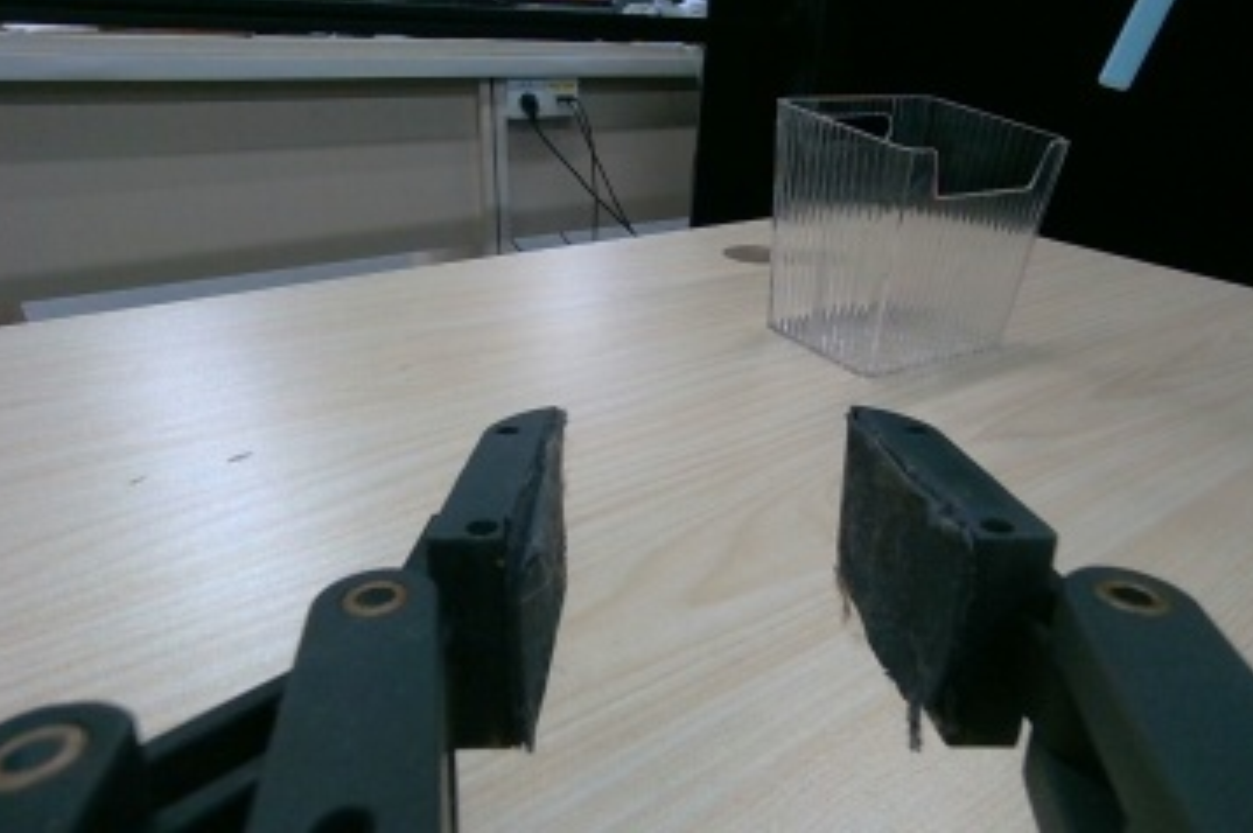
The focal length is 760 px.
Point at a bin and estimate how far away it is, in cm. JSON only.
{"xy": [911, 232], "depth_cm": 31.9}
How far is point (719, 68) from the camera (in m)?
1.376
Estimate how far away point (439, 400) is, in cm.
31.8
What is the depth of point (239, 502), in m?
0.246
